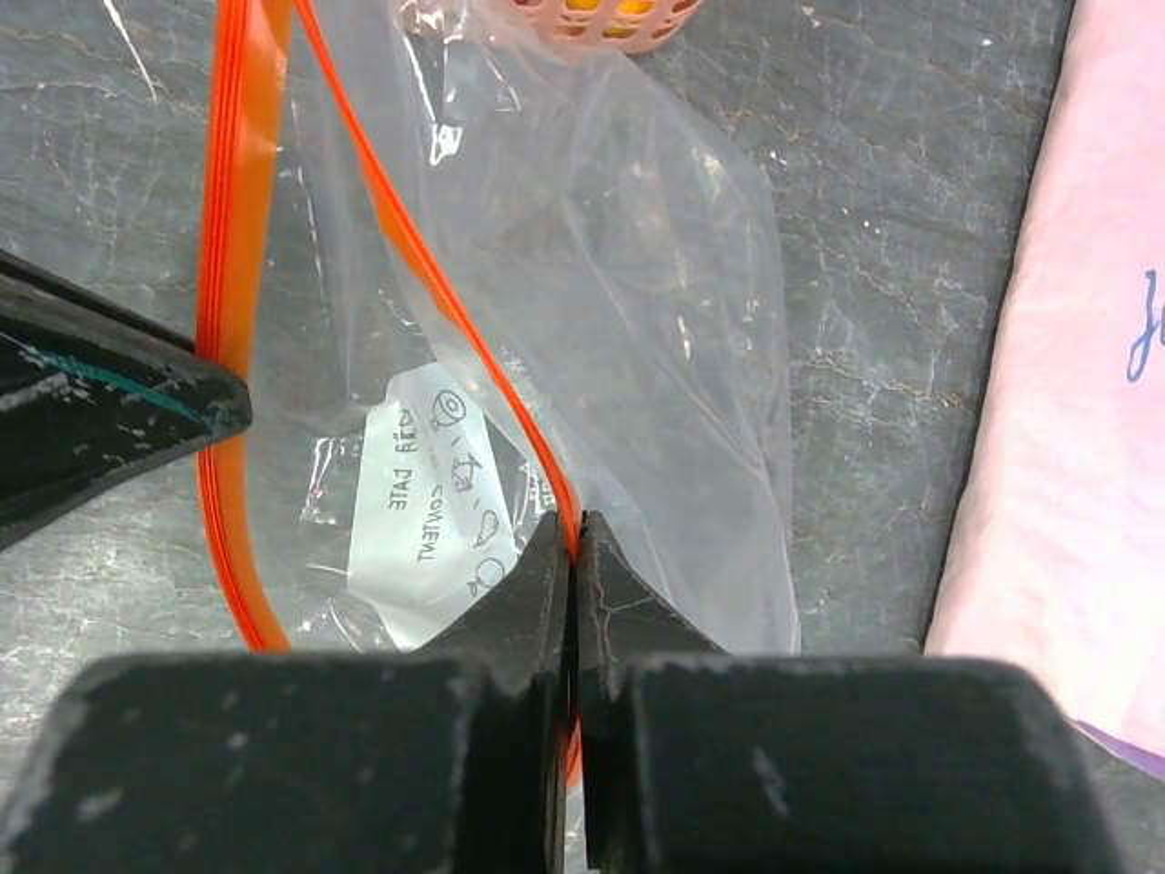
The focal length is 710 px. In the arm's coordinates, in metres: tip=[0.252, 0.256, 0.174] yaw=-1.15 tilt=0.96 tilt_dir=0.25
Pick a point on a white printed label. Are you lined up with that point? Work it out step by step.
White printed label: at (410, 501)
Where the gripper would land if it went straight down: (485, 495)
Offset right in the image ≈ -0.032 m
Offset up in the image ≈ -0.002 m
Image right, in the arm's axes = (cos(yaw), sin(yaw)) = (cos(-1.15), sin(-1.15)) = (0.408, -0.913)
Image up, in the arm's axes = (-sin(yaw), cos(yaw)) = (0.913, 0.408)
Move = offset right * image right + offset up * image up = -0.032 * (0.408, -0.913) + (-0.002) * (0.913, 0.408) = (-0.015, 0.028) m
Goal = tip + move = (0.252, 0.256) + (-0.015, 0.028) = (0.237, 0.284) m
Length of the move = sqrt((-0.015)^2 + 0.028^2) = 0.032 m
Lined up (within 0.02 m)? 0.032 >= 0.02, so no
